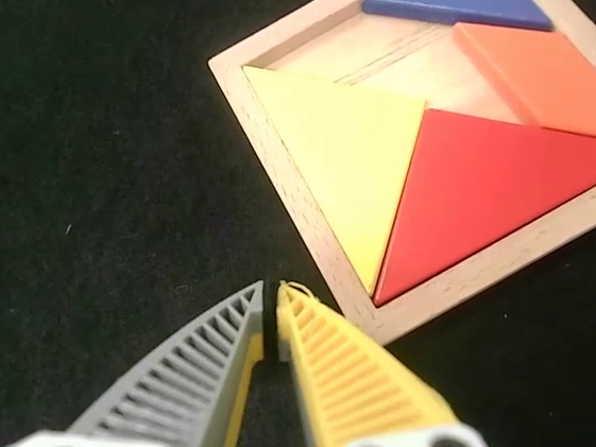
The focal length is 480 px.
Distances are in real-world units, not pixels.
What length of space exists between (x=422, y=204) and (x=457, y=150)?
23 mm

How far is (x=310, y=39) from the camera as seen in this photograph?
0.187 meters

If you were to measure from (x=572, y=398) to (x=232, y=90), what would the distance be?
15.1 cm

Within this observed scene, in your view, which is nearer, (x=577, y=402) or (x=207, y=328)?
(x=207, y=328)

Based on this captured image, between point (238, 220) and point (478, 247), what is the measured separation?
0.264 feet

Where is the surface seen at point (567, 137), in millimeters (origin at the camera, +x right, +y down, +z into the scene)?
(89, -28, 160)

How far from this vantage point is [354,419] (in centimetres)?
8.4

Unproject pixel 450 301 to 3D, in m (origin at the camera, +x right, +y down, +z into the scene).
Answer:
(0.048, 0.024, 0.151)

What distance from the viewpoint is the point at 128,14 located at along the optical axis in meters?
0.204

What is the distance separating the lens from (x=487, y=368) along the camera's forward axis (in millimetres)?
145

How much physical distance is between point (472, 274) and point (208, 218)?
0.090 meters

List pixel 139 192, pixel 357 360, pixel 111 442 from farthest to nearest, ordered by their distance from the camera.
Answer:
pixel 139 192
pixel 357 360
pixel 111 442

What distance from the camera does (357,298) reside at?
15.6 cm

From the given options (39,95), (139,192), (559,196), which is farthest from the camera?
(39,95)

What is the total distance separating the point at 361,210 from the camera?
164 millimetres

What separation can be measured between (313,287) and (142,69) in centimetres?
11.3

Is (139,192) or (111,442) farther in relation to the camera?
(139,192)

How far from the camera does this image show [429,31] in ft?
0.594

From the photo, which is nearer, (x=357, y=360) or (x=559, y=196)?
(x=357, y=360)

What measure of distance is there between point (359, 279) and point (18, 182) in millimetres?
137

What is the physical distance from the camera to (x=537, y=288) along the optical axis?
5.87 inches

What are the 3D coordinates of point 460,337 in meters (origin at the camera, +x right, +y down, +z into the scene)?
(0.049, 0.035, 0.148)

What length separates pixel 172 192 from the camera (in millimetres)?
177
